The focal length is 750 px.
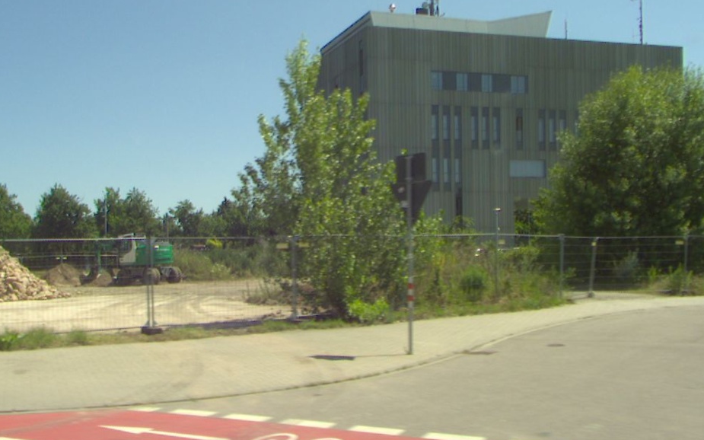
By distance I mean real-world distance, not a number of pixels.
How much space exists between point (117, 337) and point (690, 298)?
21.0 metres

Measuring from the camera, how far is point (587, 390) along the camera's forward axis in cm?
942

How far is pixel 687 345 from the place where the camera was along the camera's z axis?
46.5 feet

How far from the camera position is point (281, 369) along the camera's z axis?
36.4 ft

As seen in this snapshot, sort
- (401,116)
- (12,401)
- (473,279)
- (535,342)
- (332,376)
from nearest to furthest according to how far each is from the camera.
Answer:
(12,401) < (332,376) < (535,342) < (473,279) < (401,116)

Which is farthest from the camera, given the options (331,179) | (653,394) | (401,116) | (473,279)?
(401,116)

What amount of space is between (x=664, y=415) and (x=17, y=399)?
7046 mm

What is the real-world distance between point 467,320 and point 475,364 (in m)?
6.95

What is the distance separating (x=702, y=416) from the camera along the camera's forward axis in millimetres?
7875

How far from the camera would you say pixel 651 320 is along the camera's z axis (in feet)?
65.4

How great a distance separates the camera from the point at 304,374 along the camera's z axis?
35.0ft

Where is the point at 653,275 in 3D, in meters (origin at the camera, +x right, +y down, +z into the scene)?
(10.77, 2.04, 29.67)

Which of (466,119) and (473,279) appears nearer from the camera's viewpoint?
(473,279)

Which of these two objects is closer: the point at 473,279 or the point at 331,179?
the point at 331,179

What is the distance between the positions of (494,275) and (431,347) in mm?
10744

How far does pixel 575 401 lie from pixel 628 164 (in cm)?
2521

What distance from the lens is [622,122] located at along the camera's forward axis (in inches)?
1298

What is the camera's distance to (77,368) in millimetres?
10808

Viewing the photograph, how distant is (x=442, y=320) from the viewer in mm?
18920

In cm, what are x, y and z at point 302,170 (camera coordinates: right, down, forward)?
(-120, -111, 1771)

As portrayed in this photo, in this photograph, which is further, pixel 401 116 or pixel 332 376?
pixel 401 116

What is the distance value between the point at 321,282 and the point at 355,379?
326 inches

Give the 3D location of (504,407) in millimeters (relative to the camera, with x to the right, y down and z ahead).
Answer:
(1583, 1927, 8273)
